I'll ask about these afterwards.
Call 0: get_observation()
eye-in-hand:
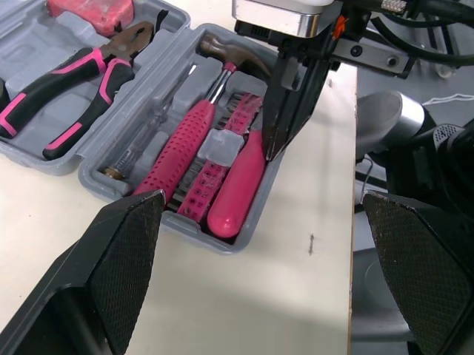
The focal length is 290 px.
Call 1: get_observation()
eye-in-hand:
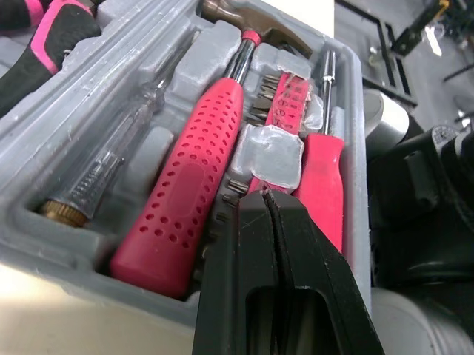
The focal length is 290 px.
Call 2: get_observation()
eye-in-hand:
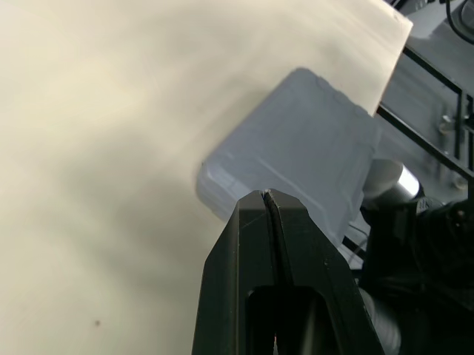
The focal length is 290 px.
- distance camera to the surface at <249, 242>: 64 mm
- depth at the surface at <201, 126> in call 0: 217 mm
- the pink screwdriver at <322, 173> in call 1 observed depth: 120 mm
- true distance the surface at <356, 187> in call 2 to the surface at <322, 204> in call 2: 50 mm
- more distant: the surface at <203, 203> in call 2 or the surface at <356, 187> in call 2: The surface at <356, 187> in call 2
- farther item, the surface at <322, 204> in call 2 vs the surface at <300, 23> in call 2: The surface at <300, 23> in call 2
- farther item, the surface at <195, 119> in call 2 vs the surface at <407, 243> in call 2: The surface at <407, 243> in call 2
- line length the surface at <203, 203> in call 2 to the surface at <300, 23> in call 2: 363 mm
